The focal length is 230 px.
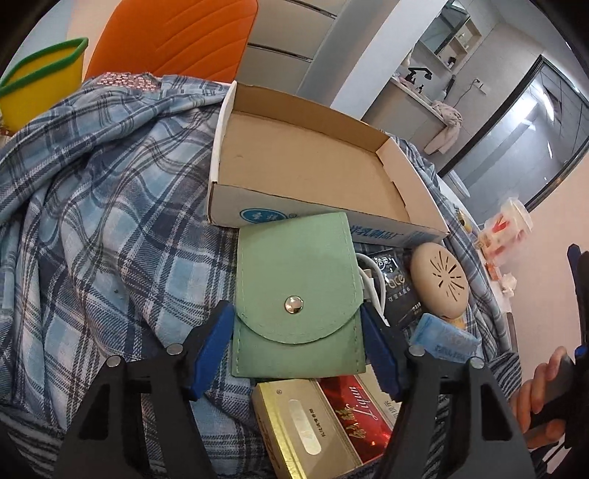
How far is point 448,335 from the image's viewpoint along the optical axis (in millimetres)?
134

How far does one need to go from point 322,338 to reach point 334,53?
56.87 inches

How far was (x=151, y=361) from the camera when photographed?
6.3 cm

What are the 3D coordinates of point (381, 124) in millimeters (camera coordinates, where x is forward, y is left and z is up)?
(1207, -558, 769)

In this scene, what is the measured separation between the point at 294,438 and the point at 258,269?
0.090 metres

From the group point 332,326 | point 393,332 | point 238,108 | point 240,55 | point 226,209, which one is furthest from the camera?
point 240,55

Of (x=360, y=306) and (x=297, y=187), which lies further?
(x=297, y=187)

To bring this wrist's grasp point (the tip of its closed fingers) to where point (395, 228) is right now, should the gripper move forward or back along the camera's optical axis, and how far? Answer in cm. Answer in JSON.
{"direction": "forward", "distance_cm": 4.6}

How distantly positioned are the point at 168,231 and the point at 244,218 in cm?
5.2

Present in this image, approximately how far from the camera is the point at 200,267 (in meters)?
0.129

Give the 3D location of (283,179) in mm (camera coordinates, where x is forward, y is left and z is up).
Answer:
(198, 9, 59)

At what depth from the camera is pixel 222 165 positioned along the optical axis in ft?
0.583

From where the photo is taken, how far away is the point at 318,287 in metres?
0.116

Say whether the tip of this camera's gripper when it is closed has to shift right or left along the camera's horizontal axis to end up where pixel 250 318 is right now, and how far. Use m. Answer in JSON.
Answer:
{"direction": "left", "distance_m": 0.022}

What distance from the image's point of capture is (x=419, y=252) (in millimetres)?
183

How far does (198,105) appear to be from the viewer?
0.671ft

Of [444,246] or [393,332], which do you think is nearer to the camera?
[393,332]

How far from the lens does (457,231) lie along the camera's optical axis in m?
0.254

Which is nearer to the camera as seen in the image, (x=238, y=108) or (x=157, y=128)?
(x=157, y=128)

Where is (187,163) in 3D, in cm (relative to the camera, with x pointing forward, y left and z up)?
(16.7, 8.8, 6.9)

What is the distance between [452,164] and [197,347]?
2.161m

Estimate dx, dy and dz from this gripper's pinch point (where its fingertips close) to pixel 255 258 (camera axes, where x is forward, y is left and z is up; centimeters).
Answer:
(0.0, 2.2, 2.7)

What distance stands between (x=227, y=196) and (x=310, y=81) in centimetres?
148.3

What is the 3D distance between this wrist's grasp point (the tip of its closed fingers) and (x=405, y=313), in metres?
0.088

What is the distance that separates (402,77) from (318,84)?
0.770 metres

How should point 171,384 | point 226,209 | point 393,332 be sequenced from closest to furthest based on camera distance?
point 171,384
point 393,332
point 226,209

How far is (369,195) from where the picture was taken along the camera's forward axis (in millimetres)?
246
